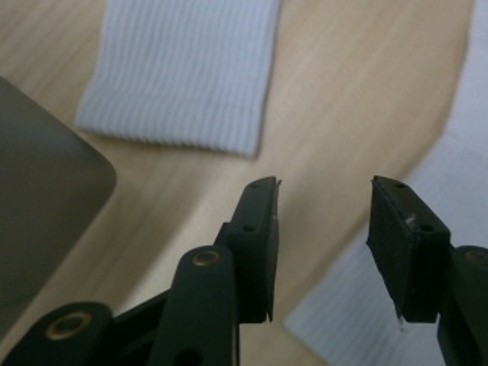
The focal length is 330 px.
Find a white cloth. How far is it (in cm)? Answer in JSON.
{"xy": [174, 93], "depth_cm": 13.8}
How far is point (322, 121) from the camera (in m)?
0.139
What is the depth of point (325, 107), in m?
0.140
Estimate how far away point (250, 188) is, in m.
0.094
